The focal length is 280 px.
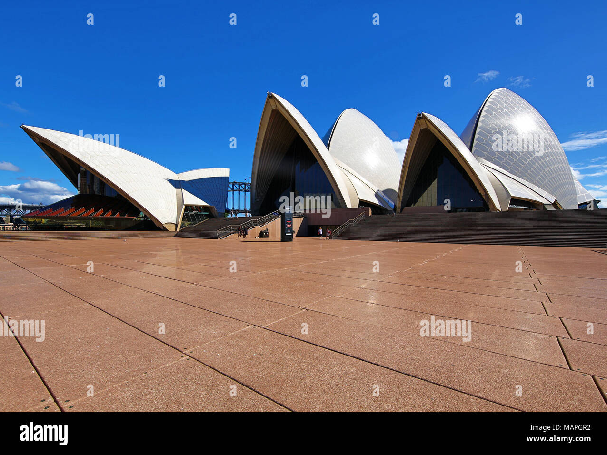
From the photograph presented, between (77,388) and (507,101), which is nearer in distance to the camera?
(77,388)

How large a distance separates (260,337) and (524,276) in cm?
645

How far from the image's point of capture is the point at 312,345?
9.14 feet

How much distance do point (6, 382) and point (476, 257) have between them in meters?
11.5

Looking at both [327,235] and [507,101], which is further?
[507,101]

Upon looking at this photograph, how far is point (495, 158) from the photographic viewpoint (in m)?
33.3

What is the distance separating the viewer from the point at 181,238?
87.2 feet

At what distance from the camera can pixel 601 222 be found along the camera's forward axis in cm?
1646

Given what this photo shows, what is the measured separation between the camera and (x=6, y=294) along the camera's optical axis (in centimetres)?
488

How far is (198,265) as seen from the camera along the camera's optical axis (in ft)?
27.2

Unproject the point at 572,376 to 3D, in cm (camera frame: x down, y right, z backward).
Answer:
(116, 208, -218)

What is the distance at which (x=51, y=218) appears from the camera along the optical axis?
89.3 feet

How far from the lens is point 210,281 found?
583 cm

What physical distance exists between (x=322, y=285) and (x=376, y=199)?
30.9 m

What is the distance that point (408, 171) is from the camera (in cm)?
3293

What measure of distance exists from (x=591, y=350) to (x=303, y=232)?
1130 inches

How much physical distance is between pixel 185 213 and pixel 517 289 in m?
33.0

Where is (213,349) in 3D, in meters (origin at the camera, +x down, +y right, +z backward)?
(1.16, -0.86, -2.70)

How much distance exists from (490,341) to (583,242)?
17.3m

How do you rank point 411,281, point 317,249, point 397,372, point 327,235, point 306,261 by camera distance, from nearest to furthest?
point 397,372, point 411,281, point 306,261, point 317,249, point 327,235

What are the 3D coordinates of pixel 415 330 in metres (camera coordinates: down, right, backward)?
(1.17, 1.27, -3.19)
